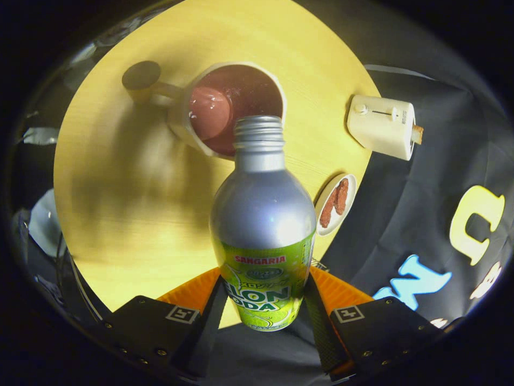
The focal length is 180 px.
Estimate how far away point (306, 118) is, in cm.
32.8
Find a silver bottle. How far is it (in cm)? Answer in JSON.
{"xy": [262, 213], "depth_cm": 8.1}
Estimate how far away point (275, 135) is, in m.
0.086
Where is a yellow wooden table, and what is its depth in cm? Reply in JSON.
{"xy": [132, 186], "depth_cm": 20.3}
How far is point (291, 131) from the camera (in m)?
0.323
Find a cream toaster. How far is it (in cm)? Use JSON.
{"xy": [381, 125], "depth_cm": 32.6}
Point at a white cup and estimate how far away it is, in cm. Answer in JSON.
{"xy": [227, 107], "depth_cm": 21.4}
